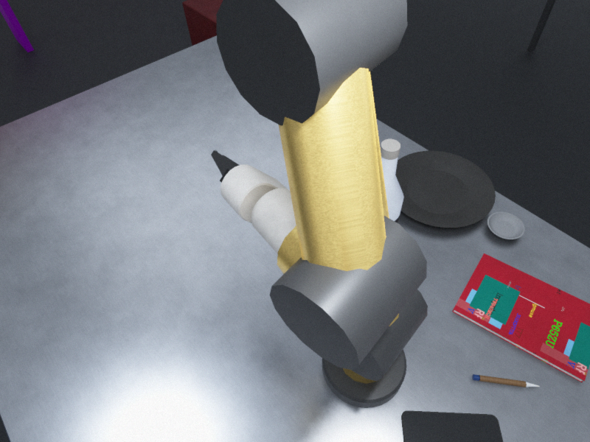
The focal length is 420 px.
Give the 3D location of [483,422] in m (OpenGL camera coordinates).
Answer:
(0.299, -0.320, -0.672)

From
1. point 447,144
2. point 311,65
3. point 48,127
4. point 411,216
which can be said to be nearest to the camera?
point 311,65

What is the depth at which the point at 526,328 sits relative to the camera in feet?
2.52

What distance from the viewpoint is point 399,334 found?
562 mm

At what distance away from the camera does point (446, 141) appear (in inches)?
91.02

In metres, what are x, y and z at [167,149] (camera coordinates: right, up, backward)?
(-0.342, 0.192, -1.131)

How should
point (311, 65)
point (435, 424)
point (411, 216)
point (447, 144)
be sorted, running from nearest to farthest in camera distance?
point (311, 65)
point (435, 424)
point (411, 216)
point (447, 144)

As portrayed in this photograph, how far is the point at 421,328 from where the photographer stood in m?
0.78

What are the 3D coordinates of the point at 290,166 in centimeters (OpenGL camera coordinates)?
(-0.4, 4.7, -37.0)

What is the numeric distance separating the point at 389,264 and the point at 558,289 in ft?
1.99

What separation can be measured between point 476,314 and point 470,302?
0.03 m

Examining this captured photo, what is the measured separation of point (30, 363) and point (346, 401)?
57.2 cm

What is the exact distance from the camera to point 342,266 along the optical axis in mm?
374

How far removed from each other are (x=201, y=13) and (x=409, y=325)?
2.15 metres

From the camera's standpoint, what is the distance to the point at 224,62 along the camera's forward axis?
0.36 metres

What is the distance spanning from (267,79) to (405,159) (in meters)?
0.77

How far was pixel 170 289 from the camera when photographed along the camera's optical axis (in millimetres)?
857

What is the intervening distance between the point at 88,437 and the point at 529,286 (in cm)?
83.3

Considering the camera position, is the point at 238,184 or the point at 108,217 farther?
the point at 108,217

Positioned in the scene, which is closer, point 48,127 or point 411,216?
point 411,216

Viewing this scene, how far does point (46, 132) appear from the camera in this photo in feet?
3.92

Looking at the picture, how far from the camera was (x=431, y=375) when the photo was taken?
0.73m
